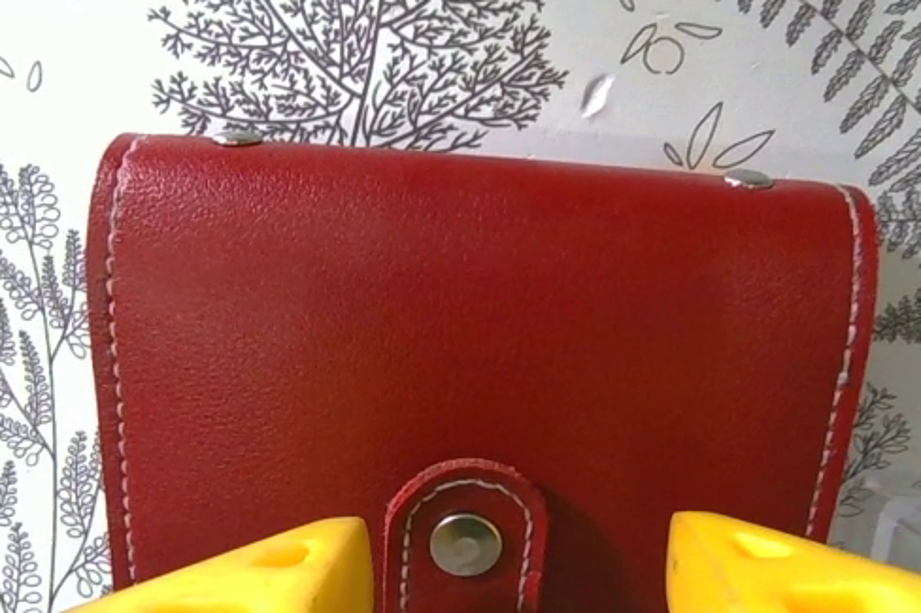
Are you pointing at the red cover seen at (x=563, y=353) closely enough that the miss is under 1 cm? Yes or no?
No.

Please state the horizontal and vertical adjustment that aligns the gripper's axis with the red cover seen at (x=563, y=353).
Right 0.6 cm, up 2.0 cm.

